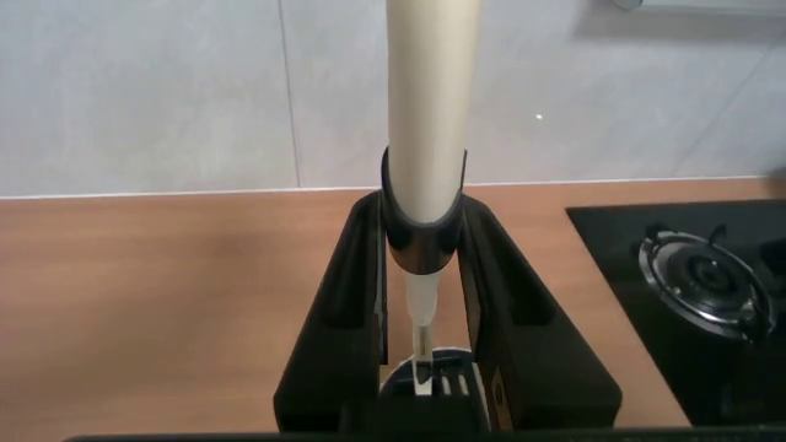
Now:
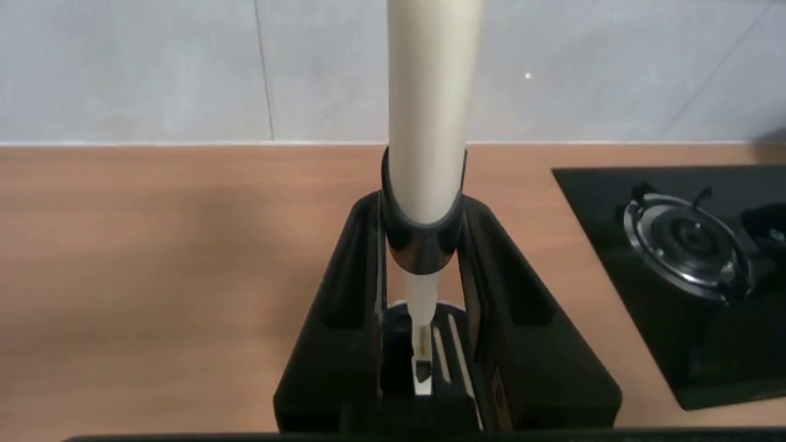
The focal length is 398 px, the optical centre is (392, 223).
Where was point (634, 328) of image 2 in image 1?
[654, 367]
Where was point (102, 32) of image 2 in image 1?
[149, 97]
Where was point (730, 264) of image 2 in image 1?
[750, 301]
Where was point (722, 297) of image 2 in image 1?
[744, 336]
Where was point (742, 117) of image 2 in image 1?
[752, 153]
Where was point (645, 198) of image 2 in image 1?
[659, 235]
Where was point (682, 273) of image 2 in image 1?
[700, 311]
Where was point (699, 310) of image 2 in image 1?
[720, 348]
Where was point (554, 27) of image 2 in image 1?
[562, 78]
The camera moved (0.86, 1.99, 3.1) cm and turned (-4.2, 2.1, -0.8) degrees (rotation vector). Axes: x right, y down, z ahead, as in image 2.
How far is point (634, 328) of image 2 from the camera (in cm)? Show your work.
Same point in image 1: (654, 367)
Lens distortion: small
With the camera's turn undone = (654, 367) rotated by (4.2, -2.1, 0.8) degrees = (626, 335)
Disparity in x = 626 - 634 = -8 px, too small to triangulate
Depth ~ 55.3 cm
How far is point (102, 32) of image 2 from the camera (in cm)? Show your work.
Same point in image 1: (149, 97)
Lens distortion: small
With the camera's turn undone = (149, 97) rotated by (4.2, -2.1, 0.8) degrees = (124, 57)
Disparity in y = 57 - 32 = 25 px
Pixels from centre = 57 - 223 = -166 px
Depth = (focal length * move down - pixels from centre * move ahead) / disparity = (398 * 1.99 - (-166) * 3.1) / 25 = (792.02 - (-514.6)) / 25 = 1306.62 / 25 = 52.3 cm
